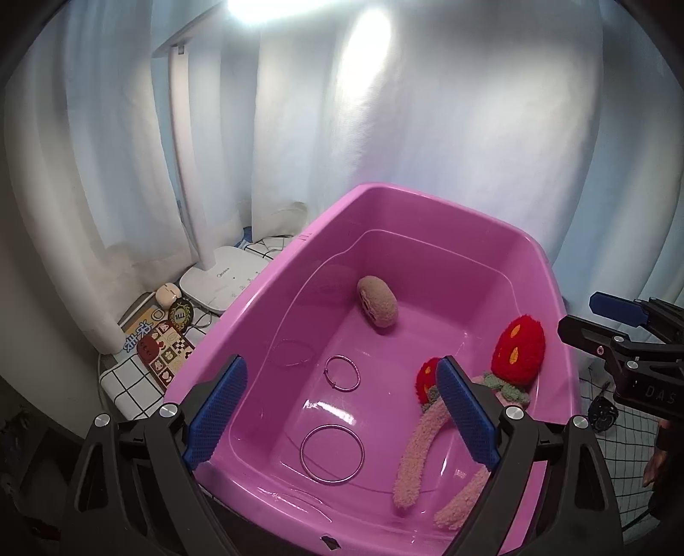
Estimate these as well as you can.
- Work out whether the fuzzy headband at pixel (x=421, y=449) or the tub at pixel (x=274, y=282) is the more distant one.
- The fuzzy headband
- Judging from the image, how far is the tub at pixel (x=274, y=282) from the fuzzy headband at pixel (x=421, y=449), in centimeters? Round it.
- 24 cm
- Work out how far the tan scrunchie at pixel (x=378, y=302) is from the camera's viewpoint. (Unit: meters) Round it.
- 0.36 m
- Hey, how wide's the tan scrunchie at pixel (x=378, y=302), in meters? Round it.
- 0.05 m
